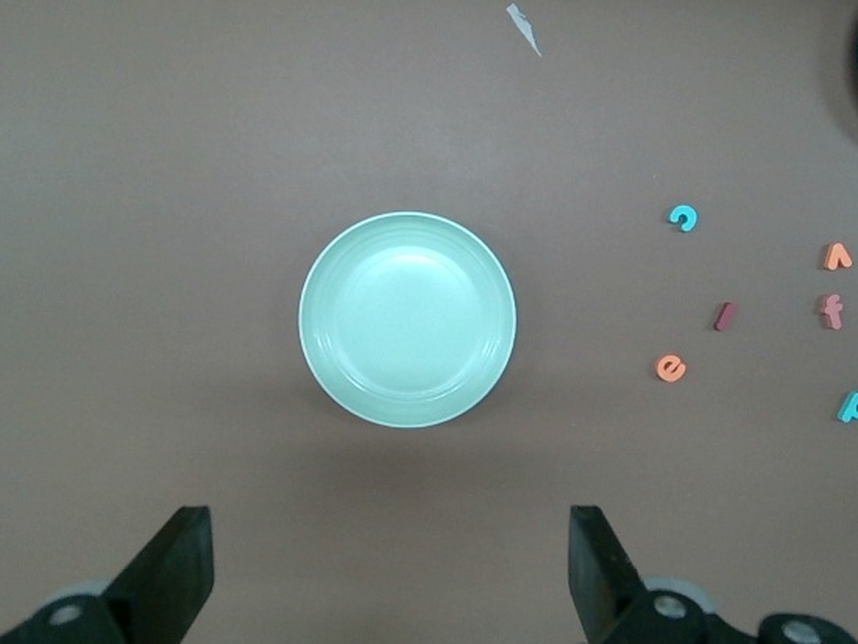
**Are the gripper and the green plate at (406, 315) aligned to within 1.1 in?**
yes

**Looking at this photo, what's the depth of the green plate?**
22.3 in

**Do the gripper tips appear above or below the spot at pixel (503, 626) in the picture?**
above

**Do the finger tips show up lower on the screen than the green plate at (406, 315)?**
yes

